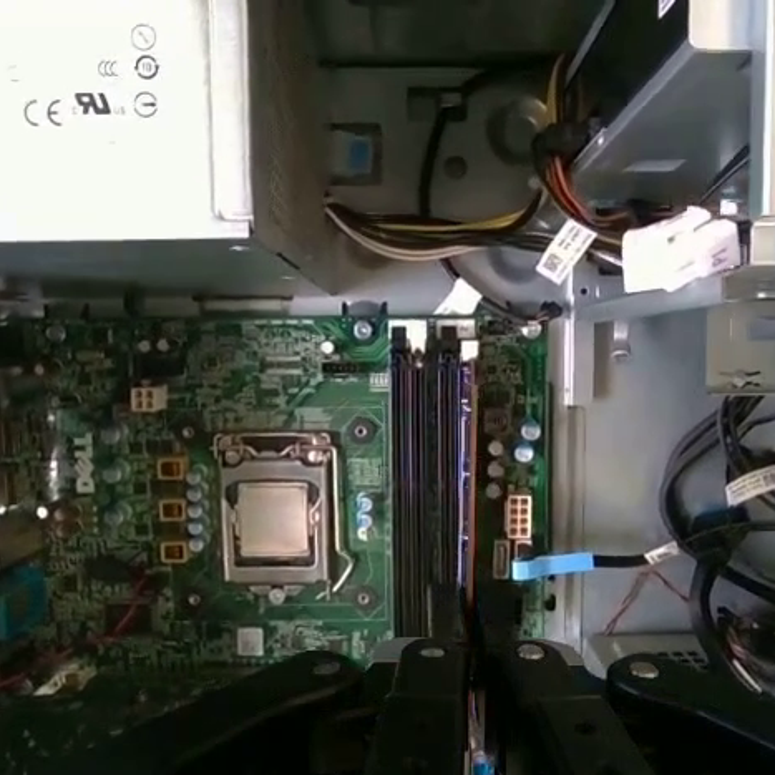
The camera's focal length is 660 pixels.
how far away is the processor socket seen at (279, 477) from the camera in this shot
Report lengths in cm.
It's about 28.3 centimeters away.
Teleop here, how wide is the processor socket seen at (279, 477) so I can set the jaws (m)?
I'd put it at 0.049 meters.
